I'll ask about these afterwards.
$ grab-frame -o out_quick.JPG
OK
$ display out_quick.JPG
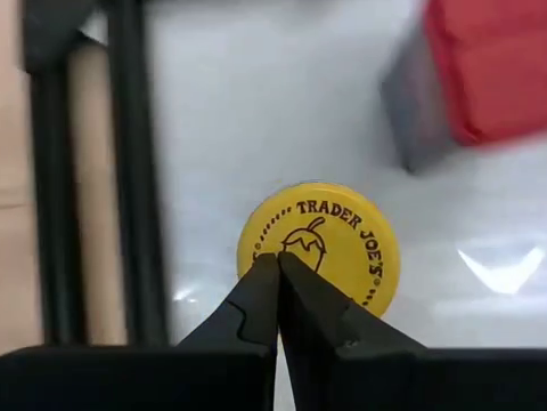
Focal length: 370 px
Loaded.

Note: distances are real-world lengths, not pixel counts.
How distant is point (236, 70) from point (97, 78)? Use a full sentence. A straight line from point (97, 78) to point (236, 70) would be 82 mm long.
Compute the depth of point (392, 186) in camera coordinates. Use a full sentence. The z-distance from the camera to point (392, 186) is 206 mm.
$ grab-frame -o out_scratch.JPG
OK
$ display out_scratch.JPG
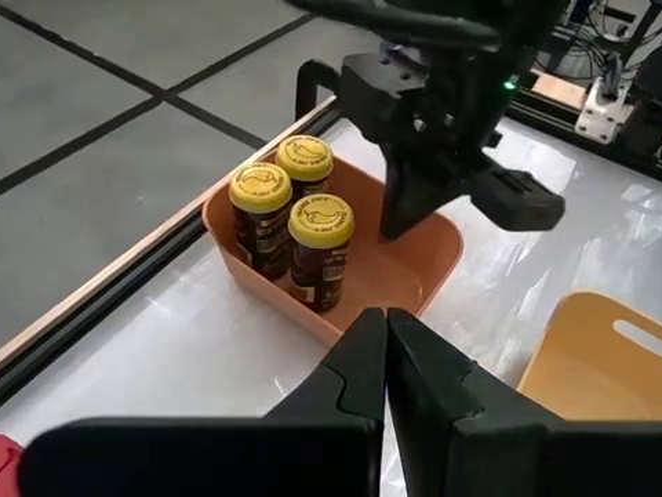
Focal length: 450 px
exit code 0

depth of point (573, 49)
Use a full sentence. Looking through the camera, point (573, 49) is about 2419 mm away.
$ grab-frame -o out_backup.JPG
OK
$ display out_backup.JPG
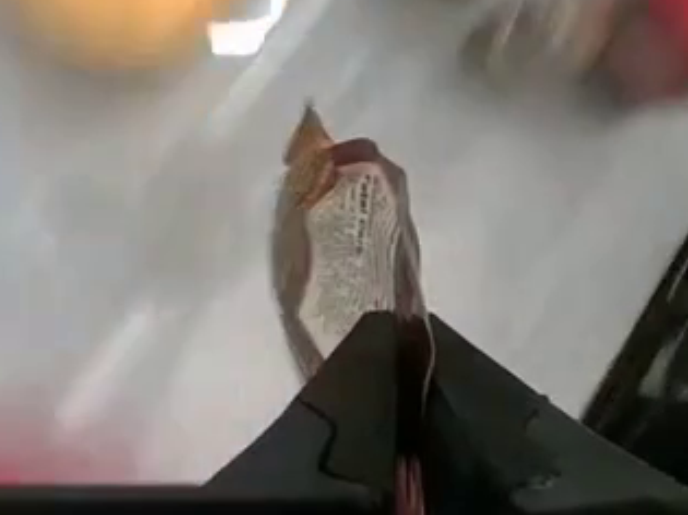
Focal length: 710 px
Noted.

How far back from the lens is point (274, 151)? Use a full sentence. Point (274, 151) is at a depth of 309 mm.
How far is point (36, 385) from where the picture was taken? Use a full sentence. The range from the camera to point (36, 385) is 283 mm.
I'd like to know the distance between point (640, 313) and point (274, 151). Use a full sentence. Taking depth into account, point (640, 313) and point (274, 151) are 219 mm apart.
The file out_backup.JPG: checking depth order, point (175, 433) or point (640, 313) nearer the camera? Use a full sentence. Of point (175, 433) and point (640, 313), the lower depth value goes to point (175, 433).
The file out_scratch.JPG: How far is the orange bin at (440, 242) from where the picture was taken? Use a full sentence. The orange bin at (440, 242) is at a depth of 405 mm.
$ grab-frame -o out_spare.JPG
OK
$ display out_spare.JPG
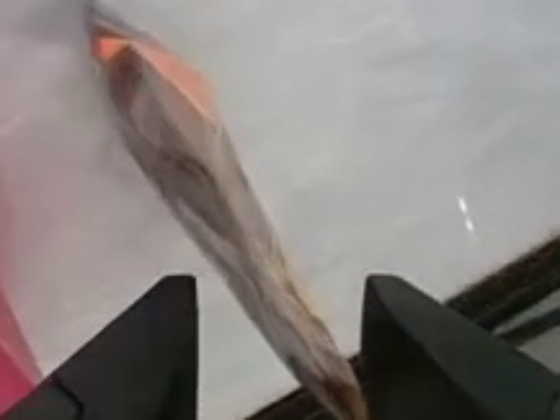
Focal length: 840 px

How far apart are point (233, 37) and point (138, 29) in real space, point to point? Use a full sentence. The segment joining point (233, 37) and point (138, 29) has a length of 26 mm.
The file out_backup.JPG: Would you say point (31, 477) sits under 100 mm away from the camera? No.
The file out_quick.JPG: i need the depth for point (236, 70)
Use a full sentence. The camera depth at point (236, 70) is 214 mm.
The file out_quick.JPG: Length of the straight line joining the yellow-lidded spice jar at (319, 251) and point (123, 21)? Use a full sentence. Going straight from the yellow-lidded spice jar at (319, 251) to point (123, 21) covers 184 mm.
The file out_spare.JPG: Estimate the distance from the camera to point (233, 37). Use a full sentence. In camera coordinates, point (233, 37) has a depth of 224 mm.
